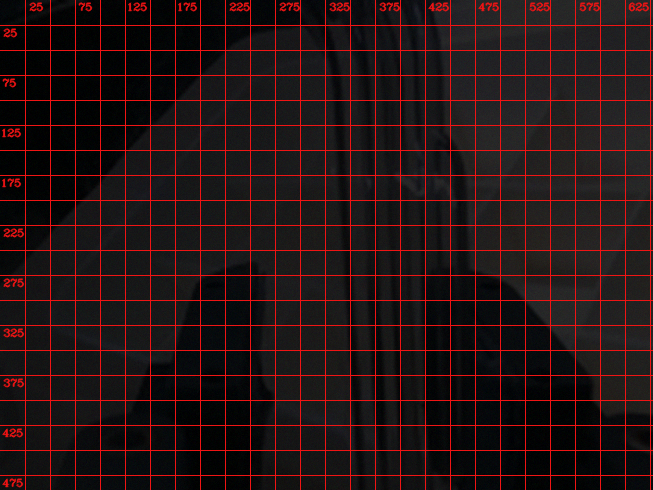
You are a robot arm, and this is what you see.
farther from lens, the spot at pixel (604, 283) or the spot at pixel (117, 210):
the spot at pixel (604, 283)
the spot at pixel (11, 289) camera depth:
22cm
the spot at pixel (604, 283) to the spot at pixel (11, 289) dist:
19cm
